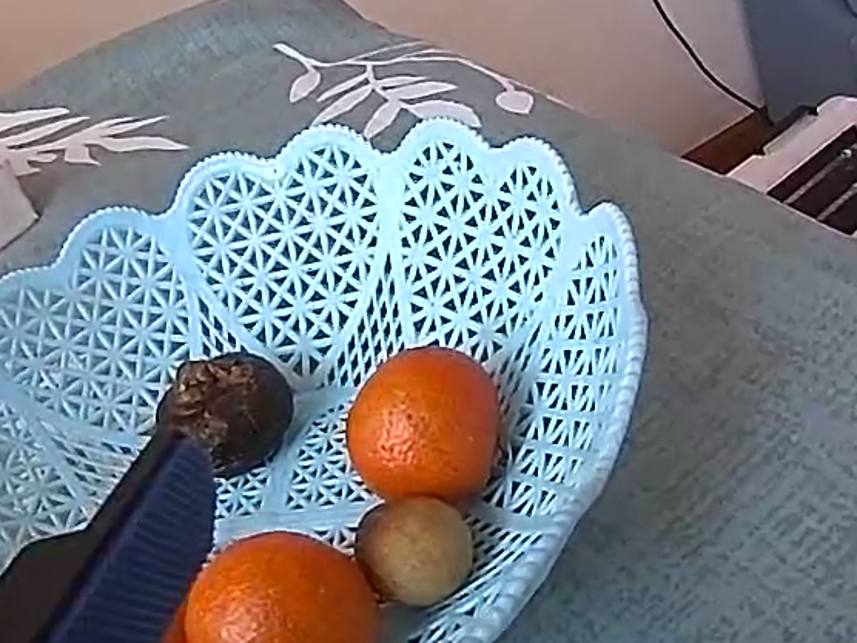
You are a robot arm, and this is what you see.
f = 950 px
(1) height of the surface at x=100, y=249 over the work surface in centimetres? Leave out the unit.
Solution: 5.7
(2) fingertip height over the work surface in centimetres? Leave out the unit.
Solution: 6.4
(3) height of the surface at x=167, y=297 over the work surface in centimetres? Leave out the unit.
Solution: 3.4
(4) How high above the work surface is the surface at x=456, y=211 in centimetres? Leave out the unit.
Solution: 3.5
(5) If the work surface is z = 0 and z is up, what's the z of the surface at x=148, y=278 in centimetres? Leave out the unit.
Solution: 4.2
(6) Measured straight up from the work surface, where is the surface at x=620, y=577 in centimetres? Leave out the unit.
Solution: 0.0
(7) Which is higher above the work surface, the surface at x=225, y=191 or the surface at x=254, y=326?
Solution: surface at x=225, y=191
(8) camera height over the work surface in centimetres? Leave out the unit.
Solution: 15.3
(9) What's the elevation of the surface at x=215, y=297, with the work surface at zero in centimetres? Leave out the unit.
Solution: 2.9
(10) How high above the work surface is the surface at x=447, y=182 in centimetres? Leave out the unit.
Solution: 4.2
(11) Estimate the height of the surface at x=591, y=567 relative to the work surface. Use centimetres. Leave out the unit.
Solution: 0.0
